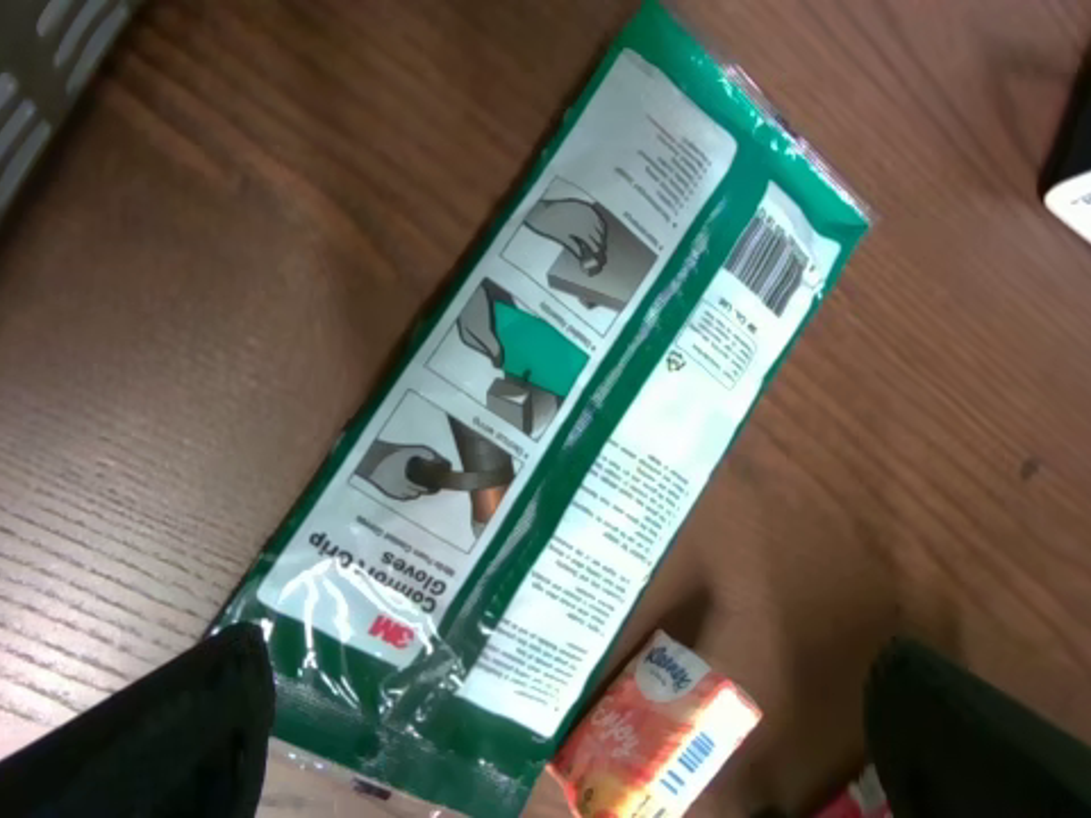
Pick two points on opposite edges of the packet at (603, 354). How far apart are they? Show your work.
Real size ~ 30.2 cm
Endpoints: (337, 762), (765, 107)
Size in the image = sqrt((765 - 337)**2 + (762 - 107)**2) = 782 px
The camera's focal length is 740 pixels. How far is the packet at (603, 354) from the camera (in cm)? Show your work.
Distance = focal length * real size / size in the image = 740 * 30.2 / 782 = 28.6 cm
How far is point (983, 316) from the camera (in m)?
0.375
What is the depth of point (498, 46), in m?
0.272
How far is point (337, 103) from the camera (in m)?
0.252
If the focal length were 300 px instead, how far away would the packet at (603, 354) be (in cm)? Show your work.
Distance = focal length * real size / size in the image = 300 * 30.2 / 782 = 11.6 cm
